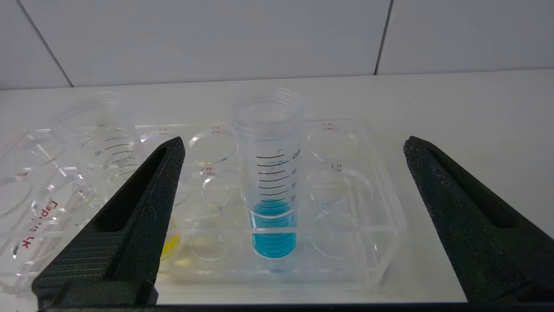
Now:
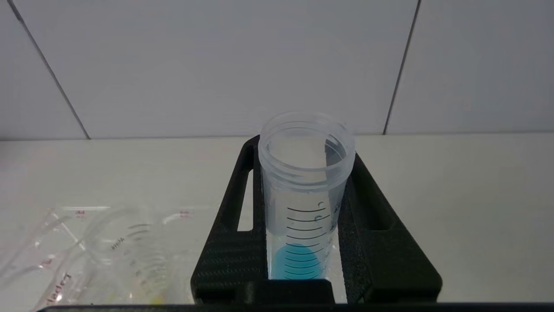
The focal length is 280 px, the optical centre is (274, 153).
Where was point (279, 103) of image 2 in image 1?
[265, 41]
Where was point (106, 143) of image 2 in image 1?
[90, 88]
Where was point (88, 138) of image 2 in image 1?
[72, 86]
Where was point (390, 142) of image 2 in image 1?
[379, 82]
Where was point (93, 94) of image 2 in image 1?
[72, 33]
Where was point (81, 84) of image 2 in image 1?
[57, 21]
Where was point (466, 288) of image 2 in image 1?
hidden
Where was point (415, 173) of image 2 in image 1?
[403, 109]
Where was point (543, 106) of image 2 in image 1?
[539, 42]
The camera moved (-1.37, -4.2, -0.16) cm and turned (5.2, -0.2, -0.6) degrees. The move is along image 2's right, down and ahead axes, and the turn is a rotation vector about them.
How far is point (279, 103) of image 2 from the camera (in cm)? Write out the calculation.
Same point in image 1: (265, 41)
Lens distortion: small
With the camera's turn undone = (265, 41) rotated by (-5.2, 0.2, 0.6) degrees = (267, 69)
Parallax in y = 69 - 103 = -34 px
Pixels from centre = 69 - 153 = -84 px
Depth = (focal length * move down - pixels from centre * move ahead) / parallax = (280 * (-4.2) - (-84) * (-0.16)) / (-34) = (-1176 - 13.44) / (-34) = -1189.44 / (-34) = 35.0 cm
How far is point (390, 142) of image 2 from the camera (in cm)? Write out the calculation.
Same point in image 1: (379, 82)
Lens distortion: small
With the camera's turn undone = (379, 82) rotated by (-5.2, 0.2, 0.6) degrees = (379, 110)
Parallax in y = 110 - 142 = -32 px
Pixels from centre = 110 - 153 = -43 px
Depth = (focal length * move down - pixels from centre * move ahead) / parallax = (280 * (-4.2) - (-43) * (-0.16)) / (-32) = (-1176 - 6.88) / (-32) = -1182.88 / (-32) = 37.0 cm
